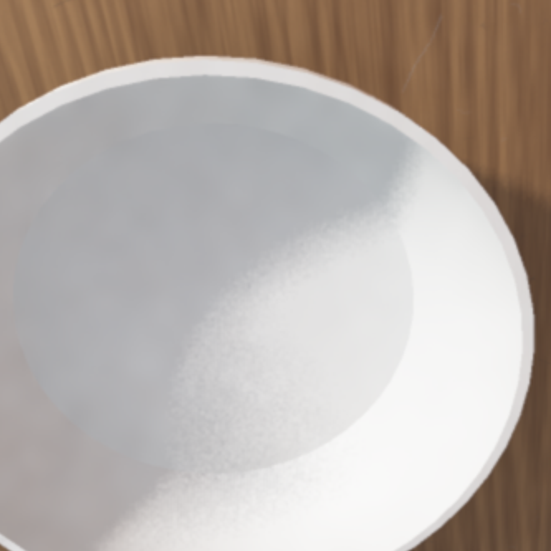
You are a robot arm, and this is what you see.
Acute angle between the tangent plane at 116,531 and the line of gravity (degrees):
28 deg
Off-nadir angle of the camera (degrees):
27 deg
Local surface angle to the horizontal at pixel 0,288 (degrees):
42 deg
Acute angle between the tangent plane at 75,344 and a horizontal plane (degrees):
0 deg
